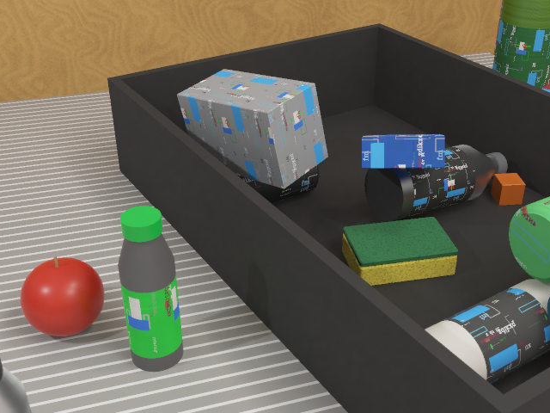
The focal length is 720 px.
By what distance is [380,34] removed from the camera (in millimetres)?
995

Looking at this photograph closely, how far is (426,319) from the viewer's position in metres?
0.638

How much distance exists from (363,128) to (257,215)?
1.418 ft

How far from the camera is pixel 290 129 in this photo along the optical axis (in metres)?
0.682

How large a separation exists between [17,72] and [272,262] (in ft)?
2.115

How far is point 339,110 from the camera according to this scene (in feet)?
3.356

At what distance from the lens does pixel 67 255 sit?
73.5 centimetres

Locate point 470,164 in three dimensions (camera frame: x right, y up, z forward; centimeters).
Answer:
(21.3, 4.5, 77.0)

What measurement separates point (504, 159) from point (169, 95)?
40.4 cm

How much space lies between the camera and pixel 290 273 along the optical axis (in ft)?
1.862

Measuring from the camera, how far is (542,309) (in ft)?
1.845

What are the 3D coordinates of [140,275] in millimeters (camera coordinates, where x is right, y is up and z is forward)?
(-101, -52, 542)

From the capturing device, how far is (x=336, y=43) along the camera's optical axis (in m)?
0.967

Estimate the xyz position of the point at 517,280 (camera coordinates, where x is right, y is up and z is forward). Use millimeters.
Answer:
(236, -71, 686)

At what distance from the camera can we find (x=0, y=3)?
1005 mm

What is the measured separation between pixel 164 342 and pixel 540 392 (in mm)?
297
